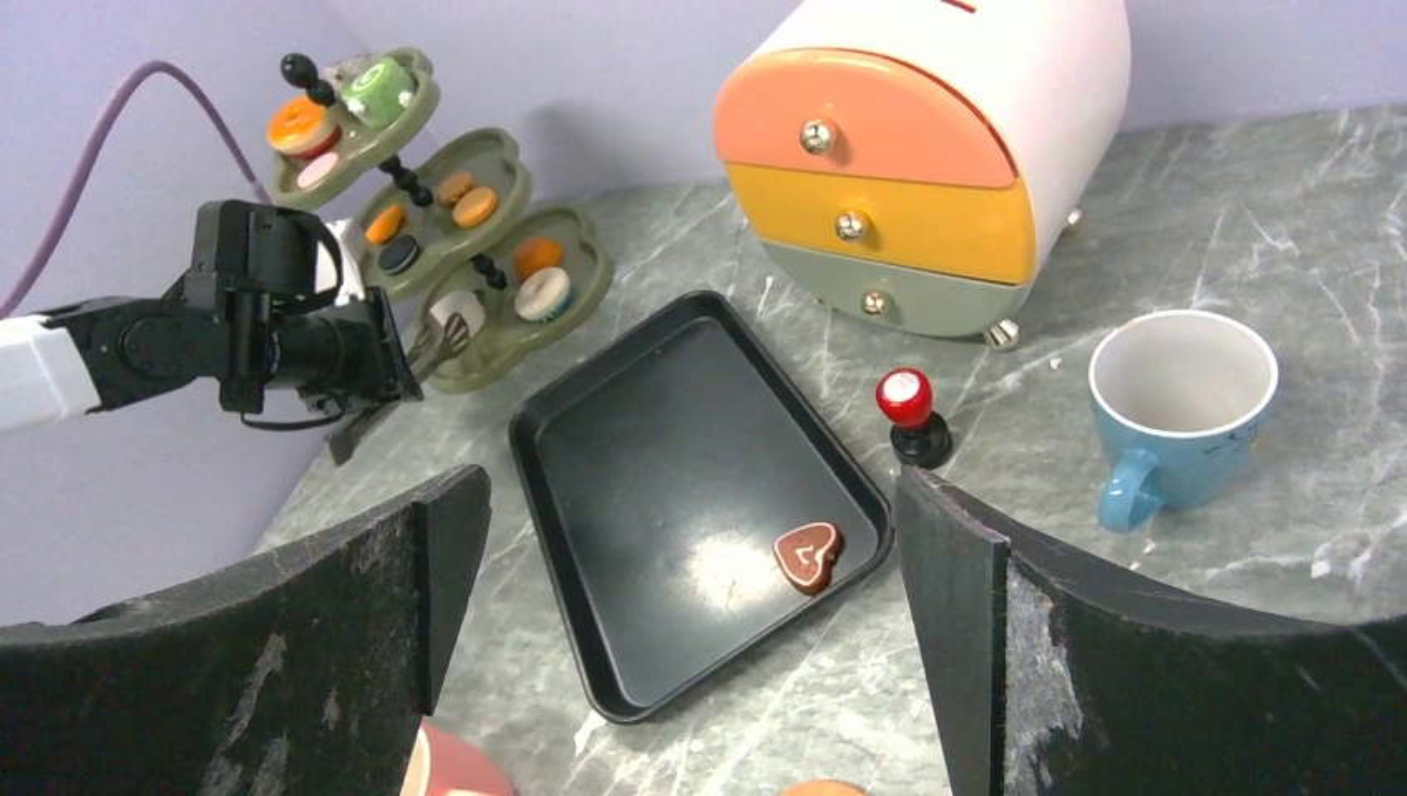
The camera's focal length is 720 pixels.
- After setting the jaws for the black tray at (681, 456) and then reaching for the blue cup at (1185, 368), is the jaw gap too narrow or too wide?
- too wide
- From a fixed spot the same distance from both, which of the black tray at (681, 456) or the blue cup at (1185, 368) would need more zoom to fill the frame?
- the blue cup
